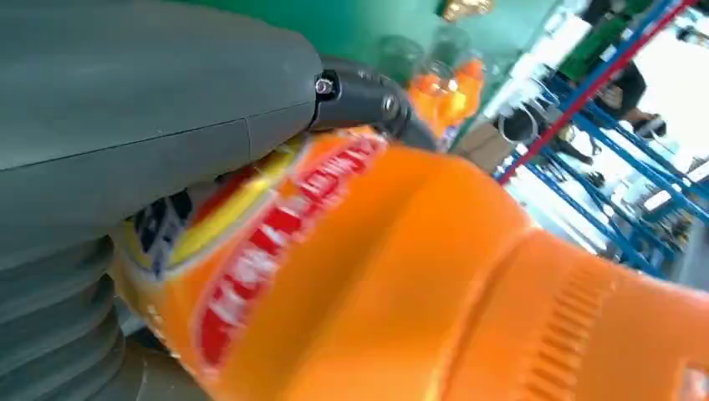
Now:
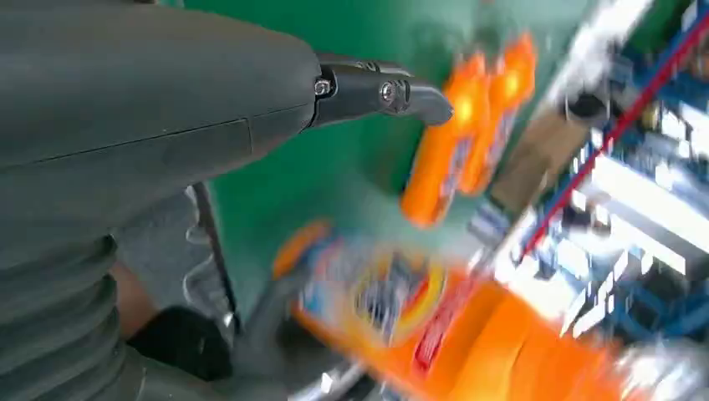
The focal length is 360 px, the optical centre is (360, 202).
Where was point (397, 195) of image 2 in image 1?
hidden
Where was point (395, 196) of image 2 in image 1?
hidden
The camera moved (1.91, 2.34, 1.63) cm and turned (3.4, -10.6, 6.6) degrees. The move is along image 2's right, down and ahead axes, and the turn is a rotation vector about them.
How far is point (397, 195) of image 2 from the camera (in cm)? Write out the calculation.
In image 1: hidden, so can't triangulate
Depth: about 61.3 cm
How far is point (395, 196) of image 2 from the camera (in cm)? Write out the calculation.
In image 1: hidden, so can't triangulate
Depth: about 61.3 cm
